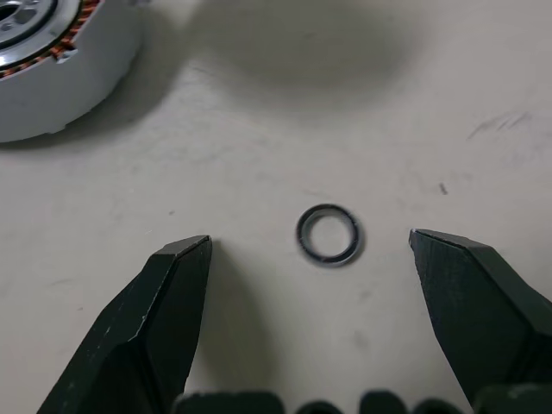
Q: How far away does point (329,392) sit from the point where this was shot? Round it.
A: Approx. 3 in
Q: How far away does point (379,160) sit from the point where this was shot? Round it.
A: Approx. 5 in
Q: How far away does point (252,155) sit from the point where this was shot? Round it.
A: Approx. 5 in
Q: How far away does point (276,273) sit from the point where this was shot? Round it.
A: Approx. 4 in
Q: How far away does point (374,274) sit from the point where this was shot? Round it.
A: Approx. 4 in
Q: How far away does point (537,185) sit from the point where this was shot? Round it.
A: Approx. 4 in
